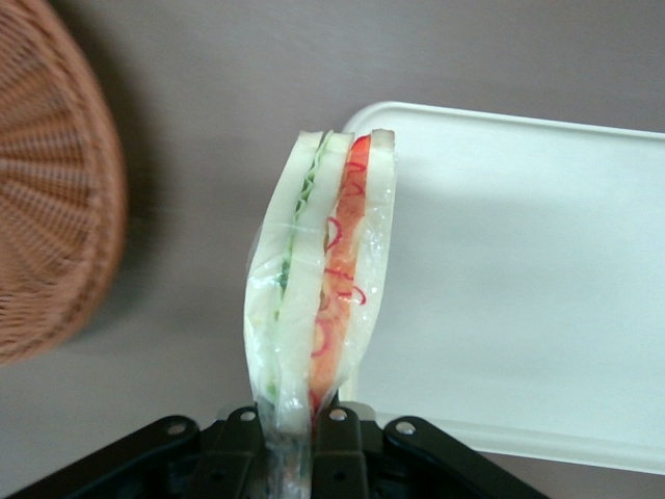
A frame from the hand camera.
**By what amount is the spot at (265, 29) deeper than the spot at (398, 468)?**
5.9 inches

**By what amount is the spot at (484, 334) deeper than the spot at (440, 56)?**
2.3 inches

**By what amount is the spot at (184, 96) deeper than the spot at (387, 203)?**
5.3 inches

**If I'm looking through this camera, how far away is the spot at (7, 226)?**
11.6 inches

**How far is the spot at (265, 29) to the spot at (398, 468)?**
10.1 inches

